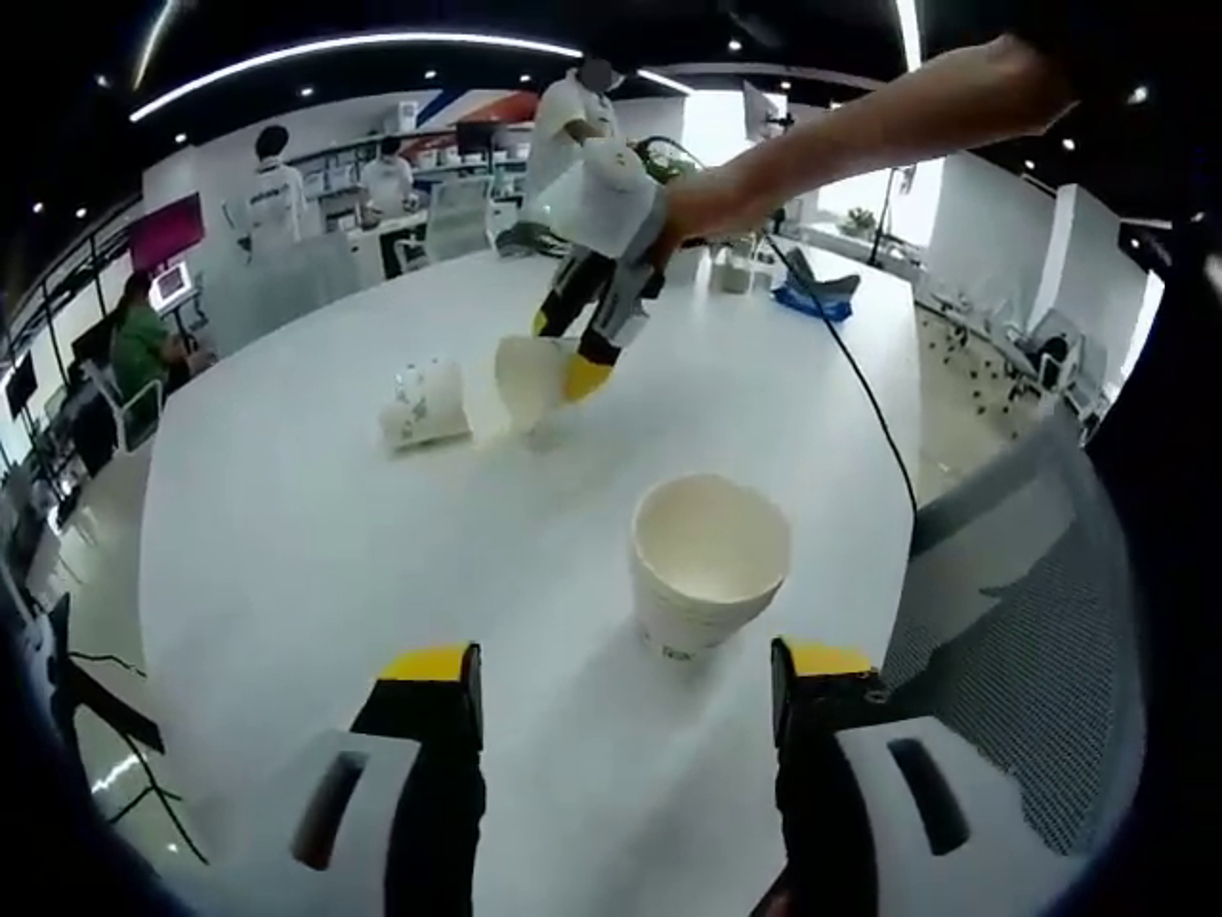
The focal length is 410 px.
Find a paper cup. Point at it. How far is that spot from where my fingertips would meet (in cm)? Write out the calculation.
Where the fingertips would meet: pixel (613, 616), depth: about 12.4 cm
Paper cup: pixel (531, 363), depth: about 31.6 cm
Forward = object depth - fingertip depth = 31.6 - 12.4 = 19.2 cm
Right of the fingertips: about -7.0 cm
Down from the fingertips: about -12.8 cm
Total distance = sqrt(forward^2 + right^2 + down^2) = sqrt(19.2^2 + (-7.0)^2 + (-12.8)^2) = 24.1 cm
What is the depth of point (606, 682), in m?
0.219
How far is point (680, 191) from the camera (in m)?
0.235
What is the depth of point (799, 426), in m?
0.431
